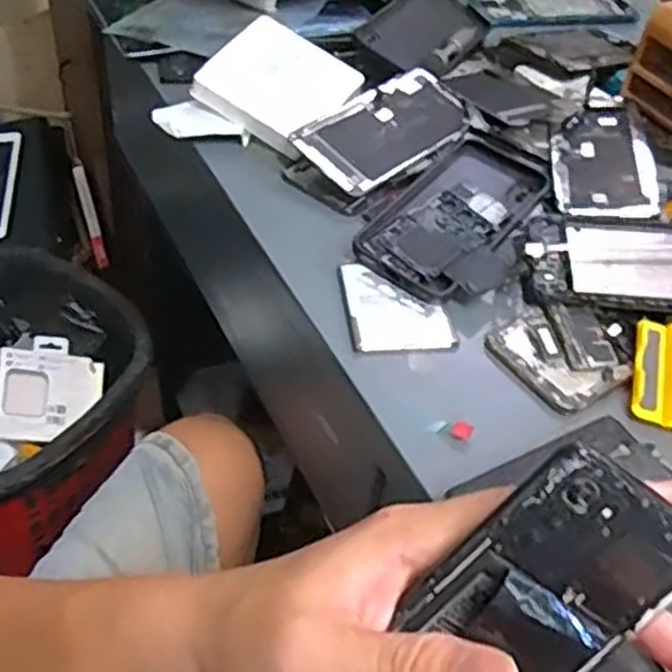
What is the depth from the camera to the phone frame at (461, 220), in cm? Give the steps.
Opposite edges: (399, 287), (530, 166)
Physical size across the view ≈ 12.2 cm
Apparent size = √((530 - 399)² + (287 - 166)²) = 178 px
Focal length ≈ 780 px
Distance = focal length × physical size / apparent size = 780 × 12.2 / 178 = 53.5 cm
